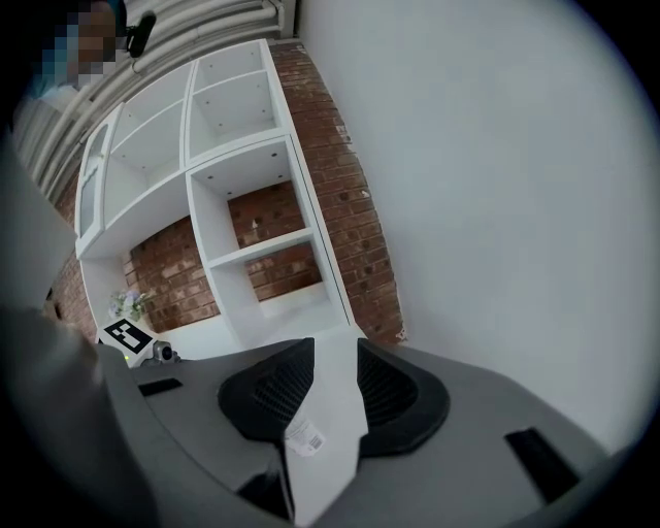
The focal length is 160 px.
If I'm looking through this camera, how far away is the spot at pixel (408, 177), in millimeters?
432 millimeters

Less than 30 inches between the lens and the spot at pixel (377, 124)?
Yes

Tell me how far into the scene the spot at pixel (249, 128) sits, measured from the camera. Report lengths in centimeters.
50.9 centimeters

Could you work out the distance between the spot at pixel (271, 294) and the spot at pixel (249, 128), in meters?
0.741 meters

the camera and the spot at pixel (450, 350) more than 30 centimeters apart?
Yes

